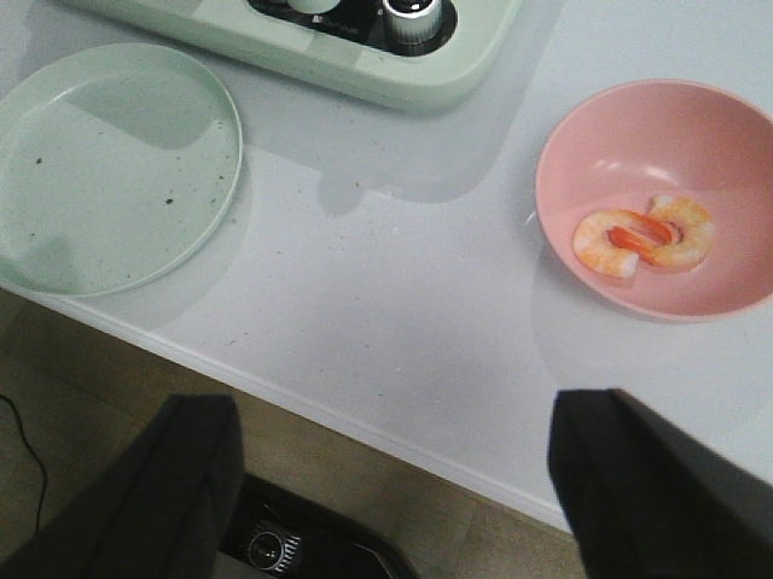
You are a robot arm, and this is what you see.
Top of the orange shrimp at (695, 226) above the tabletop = 0.7 inches
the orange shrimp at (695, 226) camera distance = 13.5 inches
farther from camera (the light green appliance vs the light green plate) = The light green plate
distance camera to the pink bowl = 13.7 inches
